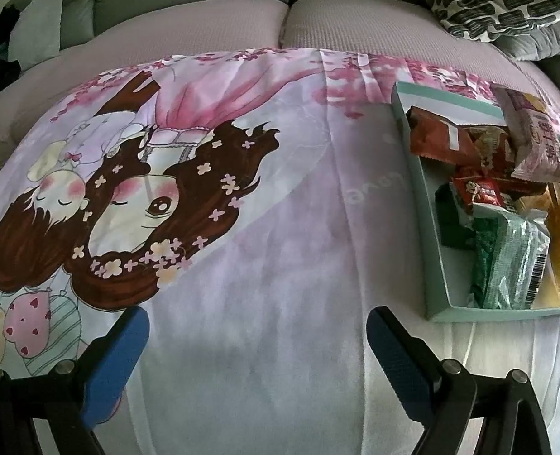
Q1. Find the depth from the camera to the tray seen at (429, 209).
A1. I'd say 0.156 metres.

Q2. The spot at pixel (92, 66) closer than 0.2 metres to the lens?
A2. No.

